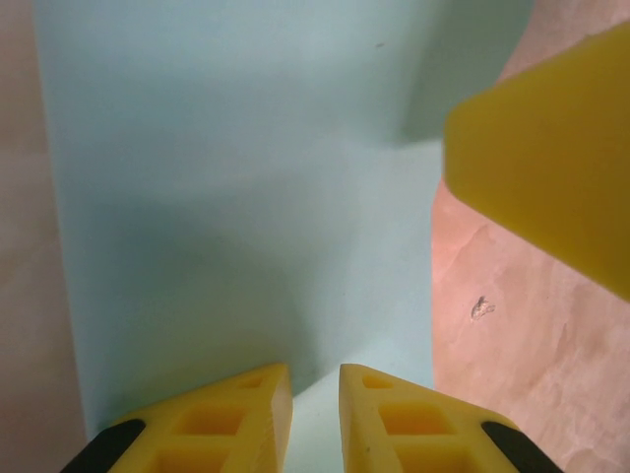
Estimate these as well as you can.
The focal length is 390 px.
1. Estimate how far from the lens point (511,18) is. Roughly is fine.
12cm
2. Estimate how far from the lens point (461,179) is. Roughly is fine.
6cm
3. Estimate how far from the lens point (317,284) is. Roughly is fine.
9cm
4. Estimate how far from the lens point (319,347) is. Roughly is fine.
10cm
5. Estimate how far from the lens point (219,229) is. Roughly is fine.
8cm
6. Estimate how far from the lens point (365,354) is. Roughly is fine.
11cm
